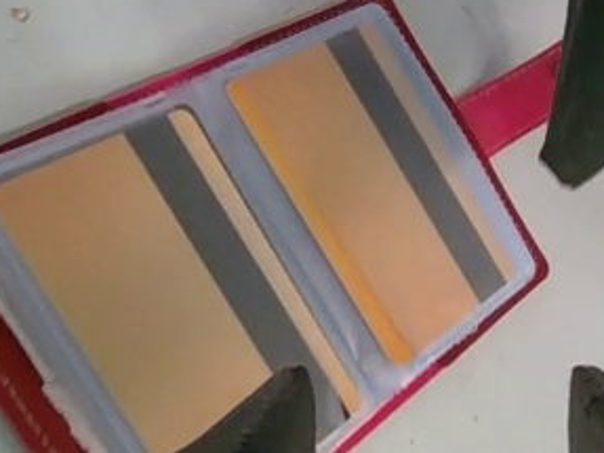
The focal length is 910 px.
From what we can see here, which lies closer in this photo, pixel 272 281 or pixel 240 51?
pixel 272 281

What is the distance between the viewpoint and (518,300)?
0.897 ft

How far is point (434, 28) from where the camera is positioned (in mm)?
293

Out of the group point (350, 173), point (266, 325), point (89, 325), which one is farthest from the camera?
point (350, 173)

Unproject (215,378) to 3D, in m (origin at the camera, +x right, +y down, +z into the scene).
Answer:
(-0.019, 0.034, 0.207)

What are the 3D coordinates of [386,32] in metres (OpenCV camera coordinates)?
(0.026, -0.057, 0.269)

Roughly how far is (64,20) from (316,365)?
0.337ft

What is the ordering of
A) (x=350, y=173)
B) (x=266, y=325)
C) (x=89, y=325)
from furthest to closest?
(x=350, y=173) > (x=266, y=325) > (x=89, y=325)

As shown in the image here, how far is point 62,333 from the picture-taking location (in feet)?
0.63

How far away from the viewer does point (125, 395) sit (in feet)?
0.64

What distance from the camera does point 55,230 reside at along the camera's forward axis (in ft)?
0.65

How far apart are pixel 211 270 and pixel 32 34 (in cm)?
6.9

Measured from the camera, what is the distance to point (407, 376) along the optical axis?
0.775ft

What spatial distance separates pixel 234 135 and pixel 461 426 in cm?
10.2

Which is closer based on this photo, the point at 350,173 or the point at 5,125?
the point at 5,125

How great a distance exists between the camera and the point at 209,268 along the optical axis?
215 millimetres

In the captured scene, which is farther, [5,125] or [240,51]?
[240,51]

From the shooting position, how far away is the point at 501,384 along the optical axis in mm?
264

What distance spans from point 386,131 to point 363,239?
3.4 centimetres

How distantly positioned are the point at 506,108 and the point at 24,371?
173 millimetres

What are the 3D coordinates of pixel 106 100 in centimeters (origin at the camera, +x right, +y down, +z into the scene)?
(-4.5, -3.0, 22.8)

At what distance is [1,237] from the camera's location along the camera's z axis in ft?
0.63

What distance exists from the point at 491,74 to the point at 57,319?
0.17 m
